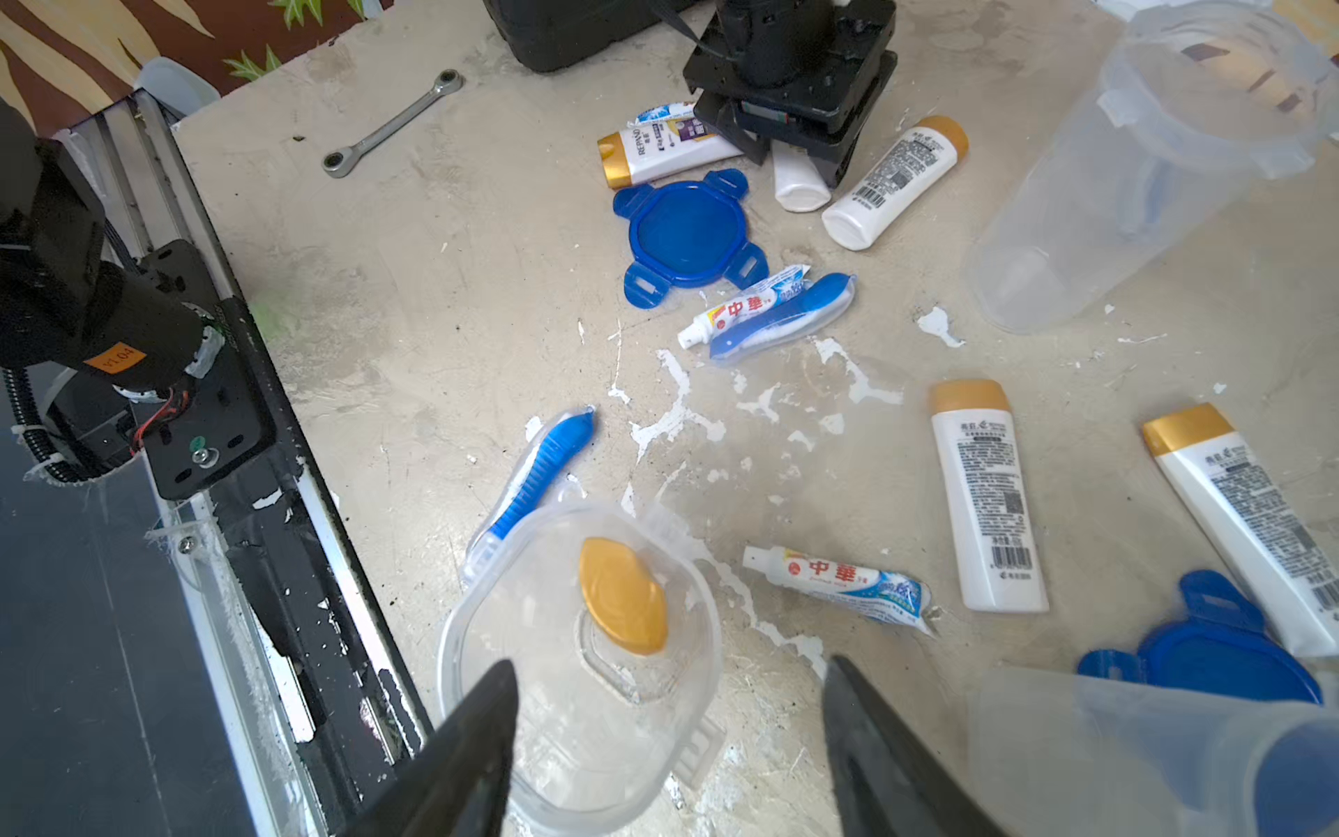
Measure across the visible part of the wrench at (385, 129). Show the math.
Real size ≈ 13.8 cm
Edge pixels: (326, 172), (461, 75)
Apparent size = √((461 − 326)² + (172 − 75)²) = 166 px
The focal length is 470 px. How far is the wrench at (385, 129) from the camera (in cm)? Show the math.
Distance = focal length × real size ÷ apparent size = 470 × 13.8 ÷ 166 = 39.1 cm
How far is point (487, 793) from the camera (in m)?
0.081
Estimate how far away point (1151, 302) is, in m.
0.308
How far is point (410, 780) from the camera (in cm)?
6.5
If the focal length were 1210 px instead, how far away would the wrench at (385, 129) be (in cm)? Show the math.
Distance = focal length × real size ÷ apparent size = 1210 × 13.8 ÷ 166 = 100.6 cm
